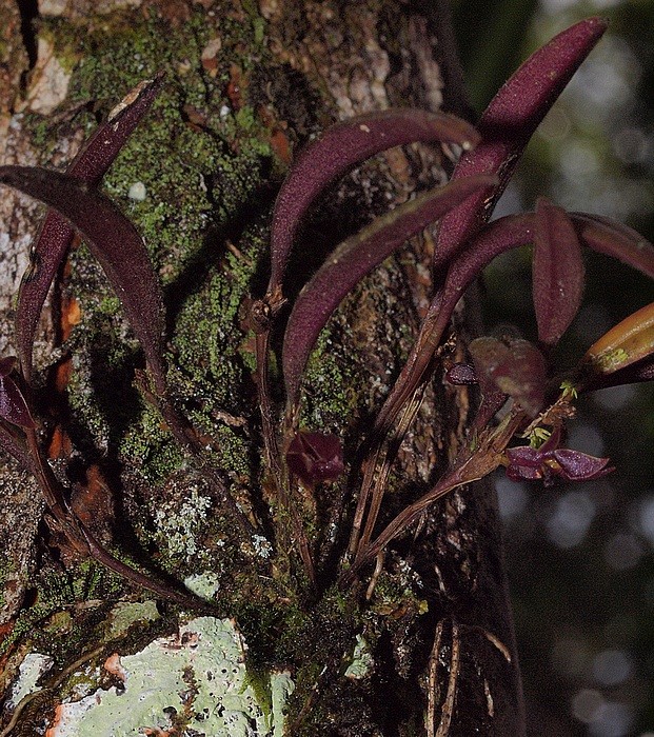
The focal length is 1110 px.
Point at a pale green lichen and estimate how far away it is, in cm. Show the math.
Position in the image: (183, 525)
Endpoints: (178, 558), (190, 486)
Apparent size = √((190 − 178)² + (558 − 486)²) = 73 px
Physical size ≈ 1.0 cm
Depth = focal length × physical size ÷ apparent size = 1110 × 1.0 ÷ 73 = 15.2 cm
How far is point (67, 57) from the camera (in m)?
0.205
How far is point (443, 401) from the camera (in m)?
0.189
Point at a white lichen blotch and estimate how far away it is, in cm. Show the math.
Position in the image: (181, 691)
Endpoints: (57, 710), (289, 676)
Apparent size = √((289 − 57)² + (710 − 676)²) = 234 px
Physical size ≈ 3.1 cm
Depth = focal length × physical size ÷ apparent size = 1110 × 3.1 ÷ 234 = 14.7 cm
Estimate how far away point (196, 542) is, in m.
0.158
